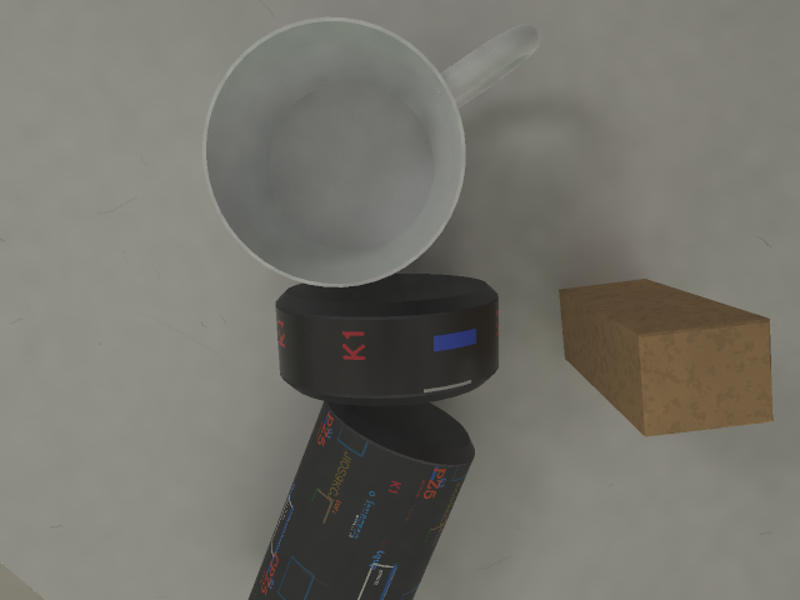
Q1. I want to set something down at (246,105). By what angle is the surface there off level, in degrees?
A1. 85°

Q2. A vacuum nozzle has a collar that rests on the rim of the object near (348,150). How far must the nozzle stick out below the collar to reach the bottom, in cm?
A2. 6.7 centimeters

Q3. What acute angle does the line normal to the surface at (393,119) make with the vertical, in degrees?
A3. 0°

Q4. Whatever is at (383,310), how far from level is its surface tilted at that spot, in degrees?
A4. 44°

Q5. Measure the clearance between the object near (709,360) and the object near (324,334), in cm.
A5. 3.4 centimeters

